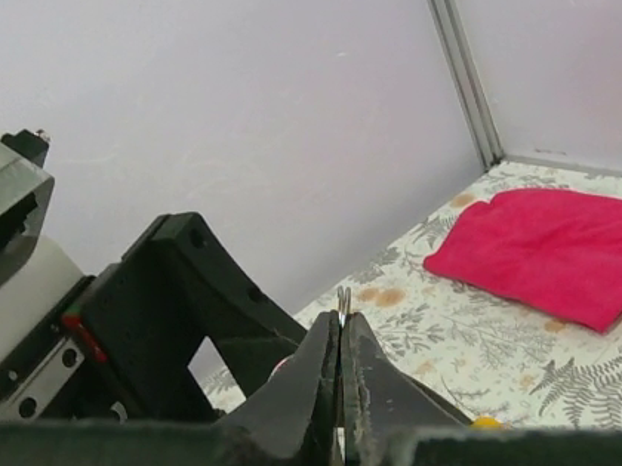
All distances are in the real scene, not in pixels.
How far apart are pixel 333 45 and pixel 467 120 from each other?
0.942 ft

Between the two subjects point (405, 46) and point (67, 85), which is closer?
point (67, 85)

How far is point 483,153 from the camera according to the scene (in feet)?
3.363

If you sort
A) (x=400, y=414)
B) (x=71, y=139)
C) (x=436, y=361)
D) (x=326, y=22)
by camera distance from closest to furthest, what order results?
(x=400, y=414) < (x=436, y=361) < (x=71, y=139) < (x=326, y=22)

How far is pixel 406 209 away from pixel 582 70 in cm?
34.6

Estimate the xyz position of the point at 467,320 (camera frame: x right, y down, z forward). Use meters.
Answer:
(0.183, 0.103, 0.668)

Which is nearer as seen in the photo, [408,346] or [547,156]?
[408,346]

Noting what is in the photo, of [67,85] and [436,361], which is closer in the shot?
[436,361]

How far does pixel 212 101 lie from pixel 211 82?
0.025 meters

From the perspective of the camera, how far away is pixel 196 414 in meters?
0.241

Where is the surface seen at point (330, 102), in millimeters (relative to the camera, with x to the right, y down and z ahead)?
(31, -196, 880)

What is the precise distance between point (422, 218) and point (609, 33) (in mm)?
411

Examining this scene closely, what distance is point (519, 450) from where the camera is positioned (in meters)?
0.032

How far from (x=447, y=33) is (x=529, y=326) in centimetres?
52.7

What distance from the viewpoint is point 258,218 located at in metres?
0.865

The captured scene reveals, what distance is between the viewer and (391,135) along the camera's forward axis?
0.940 meters

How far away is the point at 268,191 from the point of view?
864mm

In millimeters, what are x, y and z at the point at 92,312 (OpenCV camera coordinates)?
(-71, 26, 191)

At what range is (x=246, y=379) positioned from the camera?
0.230 meters

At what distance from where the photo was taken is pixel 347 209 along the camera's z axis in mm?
930

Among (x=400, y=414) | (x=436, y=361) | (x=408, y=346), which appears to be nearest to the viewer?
(x=400, y=414)

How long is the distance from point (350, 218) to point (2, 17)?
0.533m

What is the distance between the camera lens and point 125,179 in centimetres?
77.2
